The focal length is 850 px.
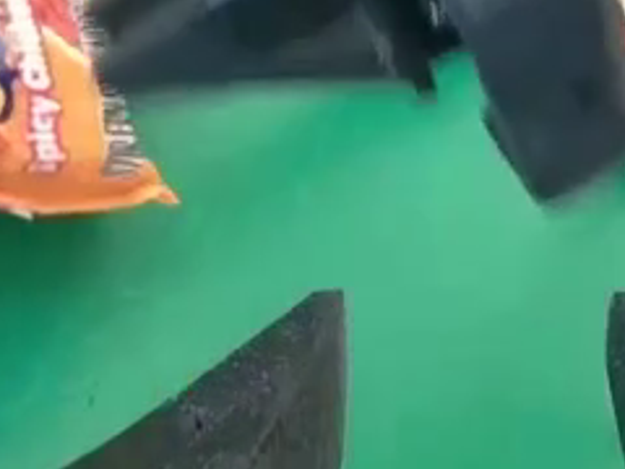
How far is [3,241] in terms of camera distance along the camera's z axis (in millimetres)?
278

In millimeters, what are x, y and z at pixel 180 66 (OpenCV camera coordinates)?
(-30, -39, 196)

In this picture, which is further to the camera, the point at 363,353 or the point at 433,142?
the point at 433,142

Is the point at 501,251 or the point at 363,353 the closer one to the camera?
the point at 363,353

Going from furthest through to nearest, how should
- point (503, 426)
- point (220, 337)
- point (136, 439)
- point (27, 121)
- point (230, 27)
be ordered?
point (503, 426)
point (220, 337)
point (27, 121)
point (230, 27)
point (136, 439)

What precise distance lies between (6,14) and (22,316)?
3.60 inches

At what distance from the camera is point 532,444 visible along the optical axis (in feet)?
1.231

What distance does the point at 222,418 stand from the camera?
0.073 m

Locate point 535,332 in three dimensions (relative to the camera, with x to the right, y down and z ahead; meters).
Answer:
(0.109, 0.047, 0.404)

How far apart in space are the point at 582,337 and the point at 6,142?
0.983 feet

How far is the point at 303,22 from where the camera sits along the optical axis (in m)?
0.192

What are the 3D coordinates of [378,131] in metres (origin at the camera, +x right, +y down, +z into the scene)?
(0.032, -0.048, 0.393)

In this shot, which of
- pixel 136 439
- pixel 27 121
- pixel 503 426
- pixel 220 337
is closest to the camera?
pixel 136 439

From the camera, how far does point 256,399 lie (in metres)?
0.076

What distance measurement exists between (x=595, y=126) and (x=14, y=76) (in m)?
0.168

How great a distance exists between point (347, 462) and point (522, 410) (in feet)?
0.335

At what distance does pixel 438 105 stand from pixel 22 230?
22.2cm

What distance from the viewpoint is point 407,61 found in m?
0.183

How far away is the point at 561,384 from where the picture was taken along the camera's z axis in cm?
40.2

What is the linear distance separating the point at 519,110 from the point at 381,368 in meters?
0.218

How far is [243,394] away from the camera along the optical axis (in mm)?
78

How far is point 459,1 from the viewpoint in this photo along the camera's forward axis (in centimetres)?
12.4
